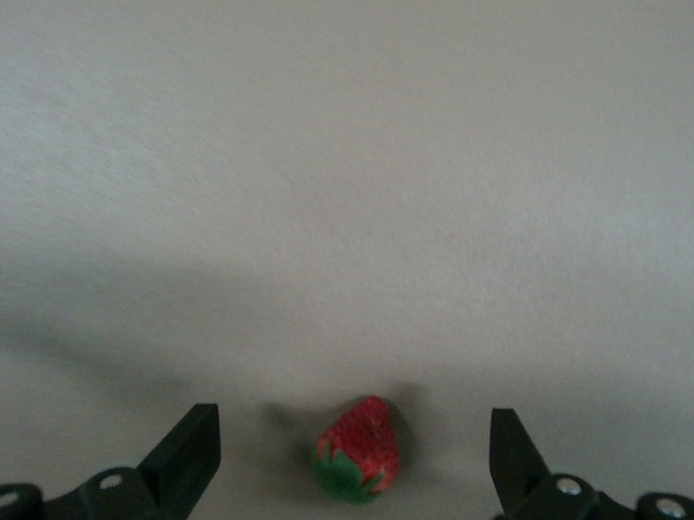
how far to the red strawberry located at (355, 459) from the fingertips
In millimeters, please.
around 9 millimetres
